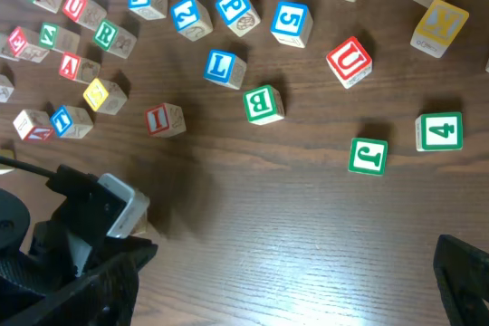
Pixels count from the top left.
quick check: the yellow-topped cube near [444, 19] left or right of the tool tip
right
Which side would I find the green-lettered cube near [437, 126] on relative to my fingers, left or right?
right
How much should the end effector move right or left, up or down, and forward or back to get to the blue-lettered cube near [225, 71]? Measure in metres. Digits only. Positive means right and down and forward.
[-0.052, -0.031, 0.235]
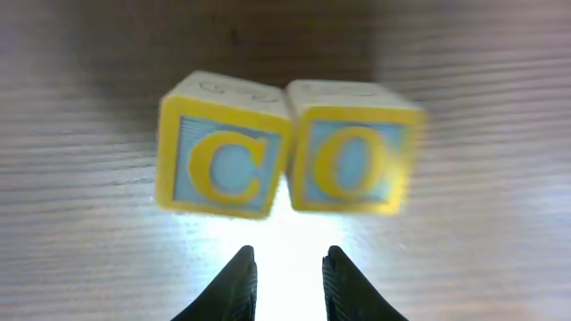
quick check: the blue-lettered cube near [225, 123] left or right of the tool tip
left
